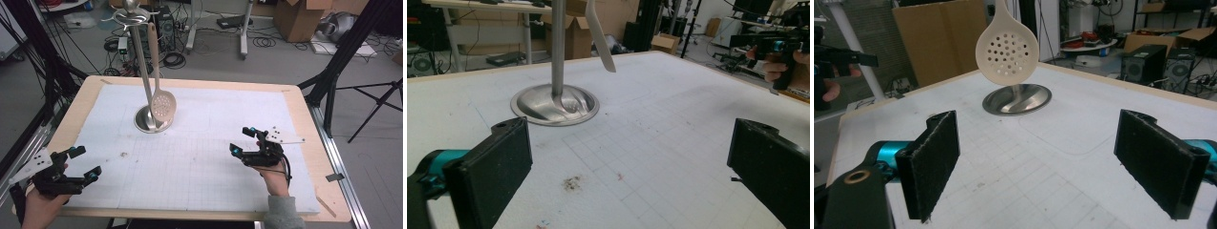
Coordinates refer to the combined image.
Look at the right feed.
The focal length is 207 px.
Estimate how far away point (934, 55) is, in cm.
188.1
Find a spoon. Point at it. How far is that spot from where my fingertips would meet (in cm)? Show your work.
Where the fingertips would meet: at (1031, 129), depth ≈ 11.2 cm
Spoon: at (1007, 49), depth ≈ 34.0 cm
Forward = object depth - fingertip depth = 34.0 - 11.2 = 22.8 cm
Right of the fingertips ≈ -2.2 cm
Down from the fingertips ≈ -11.4 cm
Distance = √(forward² + right² + down²) = √(22.8² + (-2.2)² + (-11.4)²) = 25.6 cm
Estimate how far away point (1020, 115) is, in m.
0.376
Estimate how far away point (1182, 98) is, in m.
0.342
